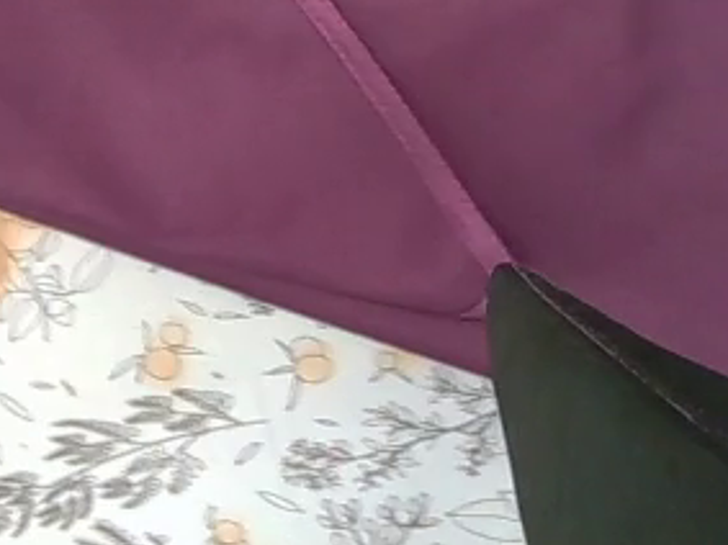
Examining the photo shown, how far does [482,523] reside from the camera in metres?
0.317

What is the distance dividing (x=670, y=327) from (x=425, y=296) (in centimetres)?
6.5

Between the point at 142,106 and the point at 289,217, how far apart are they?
0.053 m

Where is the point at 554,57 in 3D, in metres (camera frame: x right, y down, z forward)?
(0.049, -0.056, 0.267)

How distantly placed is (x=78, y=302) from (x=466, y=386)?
0.396 feet

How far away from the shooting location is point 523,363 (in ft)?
0.446

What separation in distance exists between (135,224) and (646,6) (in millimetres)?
153

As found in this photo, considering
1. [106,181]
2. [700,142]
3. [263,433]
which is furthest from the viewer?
[263,433]

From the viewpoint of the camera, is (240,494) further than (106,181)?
Yes

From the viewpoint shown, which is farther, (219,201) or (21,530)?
(21,530)

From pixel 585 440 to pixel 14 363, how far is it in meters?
0.250

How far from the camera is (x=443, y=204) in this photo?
0.919 feet

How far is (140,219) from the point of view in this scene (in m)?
0.294

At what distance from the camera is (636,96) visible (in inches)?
10.54

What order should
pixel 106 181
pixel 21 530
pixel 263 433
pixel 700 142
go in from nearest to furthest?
pixel 700 142
pixel 106 181
pixel 263 433
pixel 21 530

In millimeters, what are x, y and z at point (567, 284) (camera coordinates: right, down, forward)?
(54, 2, 286)

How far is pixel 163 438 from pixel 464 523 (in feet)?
0.314

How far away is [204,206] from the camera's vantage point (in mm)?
289

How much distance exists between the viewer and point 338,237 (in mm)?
285

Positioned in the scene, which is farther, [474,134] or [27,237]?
[27,237]

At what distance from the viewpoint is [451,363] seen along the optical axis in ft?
0.976

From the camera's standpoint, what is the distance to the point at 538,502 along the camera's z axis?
0.132 m

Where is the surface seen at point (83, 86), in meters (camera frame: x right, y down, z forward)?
(-0.082, -0.054, 0.285)
